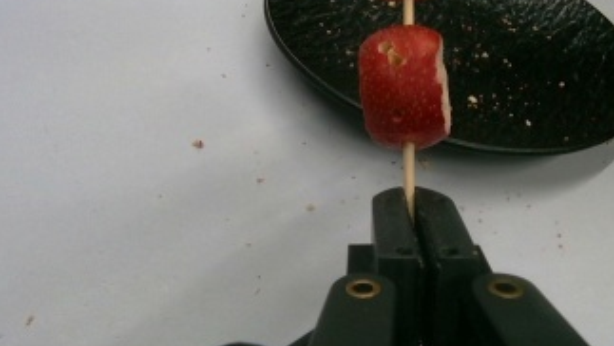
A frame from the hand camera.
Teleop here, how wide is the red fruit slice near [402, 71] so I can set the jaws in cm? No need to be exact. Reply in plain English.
The span of the red fruit slice near [402, 71] from edge to edge is 2 cm.
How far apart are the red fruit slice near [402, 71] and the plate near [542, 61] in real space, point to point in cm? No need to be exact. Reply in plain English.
The estimated distance from the plate near [542, 61] to the red fruit slice near [402, 71] is 19 cm.
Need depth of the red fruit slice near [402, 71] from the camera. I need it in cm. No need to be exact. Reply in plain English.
From the look of it, the red fruit slice near [402, 71] is 8 cm from the camera.
